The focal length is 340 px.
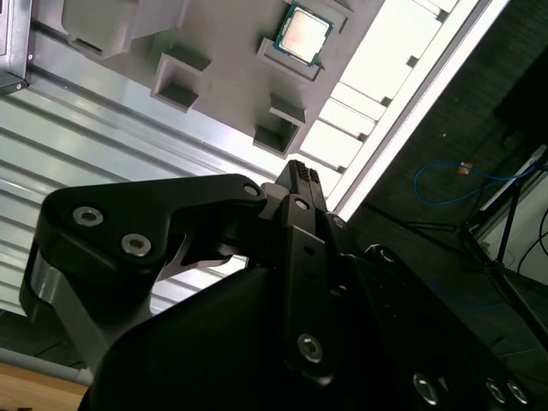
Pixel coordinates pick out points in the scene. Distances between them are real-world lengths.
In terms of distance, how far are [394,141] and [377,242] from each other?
3.851 feet

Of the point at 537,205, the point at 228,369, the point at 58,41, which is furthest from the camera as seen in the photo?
the point at 537,205

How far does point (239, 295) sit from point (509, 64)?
52.46 inches

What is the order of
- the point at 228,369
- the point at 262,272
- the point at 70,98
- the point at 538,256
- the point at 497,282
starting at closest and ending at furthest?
the point at 228,369, the point at 262,272, the point at 70,98, the point at 497,282, the point at 538,256

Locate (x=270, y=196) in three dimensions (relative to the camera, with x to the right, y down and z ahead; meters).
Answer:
(-0.001, -0.003, 0.134)

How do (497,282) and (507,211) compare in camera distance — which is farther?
(507,211)

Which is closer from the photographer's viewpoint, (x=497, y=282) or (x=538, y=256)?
(x=497, y=282)

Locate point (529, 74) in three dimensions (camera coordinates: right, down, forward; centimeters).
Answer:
(82.4, -41.6, 107.7)

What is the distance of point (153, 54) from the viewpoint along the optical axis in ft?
0.97

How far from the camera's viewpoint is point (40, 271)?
3.05 inches

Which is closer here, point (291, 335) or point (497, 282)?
point (291, 335)

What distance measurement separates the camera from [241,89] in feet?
1.01

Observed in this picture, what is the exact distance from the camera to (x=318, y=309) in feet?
0.25

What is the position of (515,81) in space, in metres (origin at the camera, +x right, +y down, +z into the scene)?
(0.789, -0.398, 1.093)

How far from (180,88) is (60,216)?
0.26 m

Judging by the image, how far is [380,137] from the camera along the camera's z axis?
1.098 feet

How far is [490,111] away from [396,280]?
131.0cm

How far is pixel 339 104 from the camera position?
0.32 m

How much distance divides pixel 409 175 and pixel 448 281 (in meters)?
0.59

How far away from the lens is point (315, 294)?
3.20 inches

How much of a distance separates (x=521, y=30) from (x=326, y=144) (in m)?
1.07

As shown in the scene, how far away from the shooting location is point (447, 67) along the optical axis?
0.30m

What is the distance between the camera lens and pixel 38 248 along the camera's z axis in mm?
76
